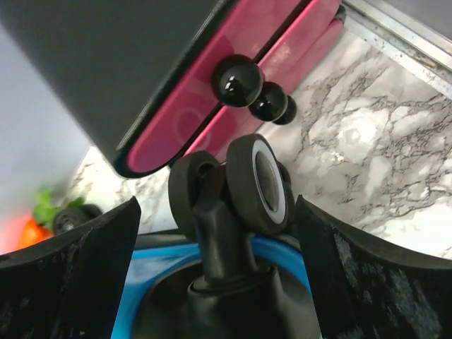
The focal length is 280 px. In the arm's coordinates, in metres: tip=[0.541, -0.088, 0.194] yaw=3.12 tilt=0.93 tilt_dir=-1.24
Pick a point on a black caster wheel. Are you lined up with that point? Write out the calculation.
Black caster wheel: at (253, 176)
Where the gripper would land, going straight down: (216, 207)
Error right in the picture ~ 0.020 m
Error up in the picture ~ 0.017 m
Picture right, in the arm's axes = (cos(yaw), sin(yaw)) = (cos(3.12), sin(3.12)) = (-1.000, 0.022)
Picture up, in the arm's axes = (-sin(yaw), cos(yaw)) = (-0.022, -1.000)
Move = error right * picture right + error up * picture up = 0.020 * (-1.000, 0.022) + 0.017 * (-0.022, -1.000) = (-0.020, -0.017) m
New position = tip + move = (0.541, -0.088) + (-0.020, -0.017) = (0.521, -0.105) m
Distance to move = sqrt((-0.020)**2 + (-0.017)**2) = 0.026 m
Lined up (within 0.02 m)? 0.026 >= 0.02, so no
